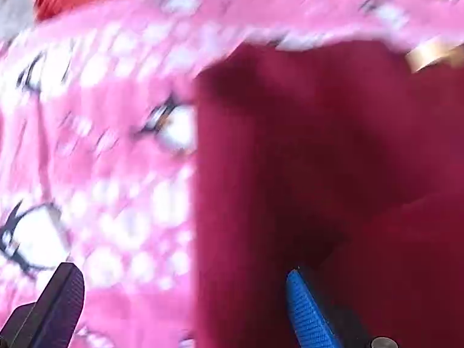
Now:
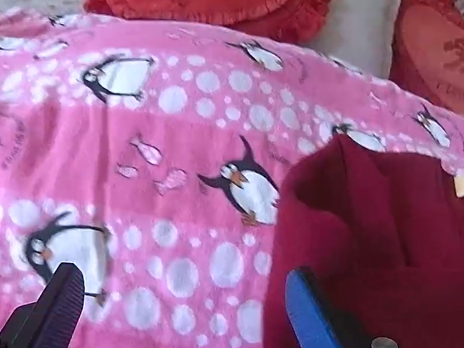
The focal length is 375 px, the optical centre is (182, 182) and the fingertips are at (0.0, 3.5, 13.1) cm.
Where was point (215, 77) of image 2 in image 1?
[130, 37]
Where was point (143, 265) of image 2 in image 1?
[95, 226]
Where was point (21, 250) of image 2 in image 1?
out of view
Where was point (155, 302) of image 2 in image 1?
[114, 258]
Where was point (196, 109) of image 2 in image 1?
[116, 72]
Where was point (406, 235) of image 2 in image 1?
[357, 123]
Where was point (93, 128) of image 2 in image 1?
[31, 121]
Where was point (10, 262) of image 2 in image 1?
out of view
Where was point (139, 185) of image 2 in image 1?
[76, 156]
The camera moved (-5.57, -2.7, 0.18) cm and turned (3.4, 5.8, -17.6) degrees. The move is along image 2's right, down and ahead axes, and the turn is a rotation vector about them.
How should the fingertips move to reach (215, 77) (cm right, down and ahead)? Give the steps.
Same point in image 1: (130, 37)
Lens distortion: noticeable, but triangulation still works here
Corrected for the turn = (130, 37) rotated by (-3.4, -5.8, 17.6) degrees = (136, 46)
Shift in x = 136 - 215 = -79 px
Pixels from centre = 136 - 182 = -46 px
Depth = (focal length · move right - pixels from centre · move ahead) / shift = (375 · (-5.57) - (-46) · 0.18) / (-79) = (-2088.75 - (-8.28)) / (-79) = -2080.47 / (-79) = 26.3 cm
Right of the camera ≈ 2.3 cm
Down from the camera ≈ -7.6 cm
From the fingertips = (right, down, depth) - fingertips = (2.3, -7.6, 26.3) - (0.0, 3.5, 13.1) = (2.3, -11.1, 13.2) cm
Would closing now pinch that exact spot? no
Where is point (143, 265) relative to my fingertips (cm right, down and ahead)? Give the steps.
Same point in image 1: (95, 226)
Lens distortion: small
Corrected for the turn = (95, 226) rotated by (-3.4, -5.8, 17.6) degrees = (41, 215)
Shift in x = 41 - 143 = -102 px
Pixels from centre = 41 - 182 = -141 px
Depth = (focal length · move right - pixels from centre · move ahead) / shift = (375 · (-5.57) - (-141) · 0.18) / (-102) = (-2088.75 - (-25.38)) / (-102) = -2063.37 / (-102) = 20.2 cm
Right of the camera = (x - centre x) · depth / focal length = (143 - 182) · 20.2 / 375 = -2.1 cm
Down from the camera = (y - centre y) · depth / focal length = (265 - 182) · 20.2 / 375 = 4.5 cm
From the fingertips = (right, down, depth) - fingertips = (-2.1, 4.5, 20.2) - (0.0, 3.5, 13.1) = (-2.1, 1.0, 7.1) cm
Would closing now pinch that exact spot? no
